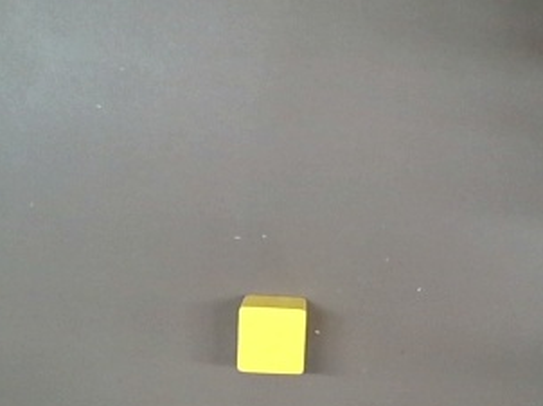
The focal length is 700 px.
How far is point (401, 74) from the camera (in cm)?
54.8
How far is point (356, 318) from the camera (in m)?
0.57
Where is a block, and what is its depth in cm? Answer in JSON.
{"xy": [270, 336], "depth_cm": 51.5}
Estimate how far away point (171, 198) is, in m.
0.56
